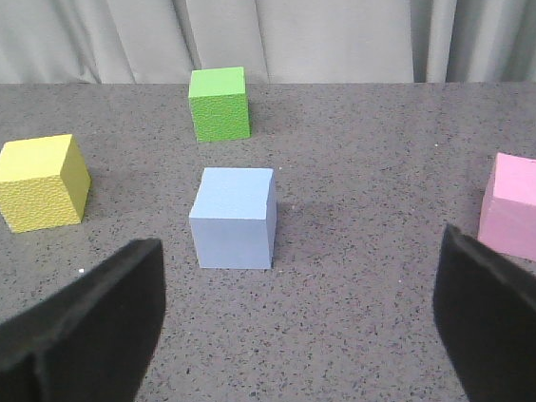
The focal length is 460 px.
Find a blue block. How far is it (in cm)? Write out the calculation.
Location: (233, 215)
Edge pixels: (231, 268), (233, 168)
Span in the image = √((233 − 231)² + (268 − 168)²) = 100 px
True span ≈ 8.3 cm
Distance = focal length × true span / span in the image = 460 × 8.3 / 100 = 38.2 cm
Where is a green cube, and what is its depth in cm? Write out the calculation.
Location: (218, 89)
Edge pixels: (215, 68), (221, 139)
Span in the image = √((221 − 215)² + (139 − 68)²) = 71 px
True span ≈ 8.3 cm
Distance = focal length × true span / span in the image = 460 × 8.3 / 71 = 53.8 cm
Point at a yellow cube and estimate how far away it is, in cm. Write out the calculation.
Location: (41, 174)
Edge pixels: (35, 139), (46, 227)
Span in the image = √((46 − 35)² + (227 − 139)²) = 89 px
True span ≈ 8.3 cm
Distance = focal length × true span / span in the image = 460 × 8.3 / 89 = 42.9 cm
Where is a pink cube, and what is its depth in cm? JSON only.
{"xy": [532, 208], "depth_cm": 35.7}
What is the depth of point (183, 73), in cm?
63.8
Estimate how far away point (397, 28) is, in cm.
58.9
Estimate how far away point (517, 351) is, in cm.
7.9
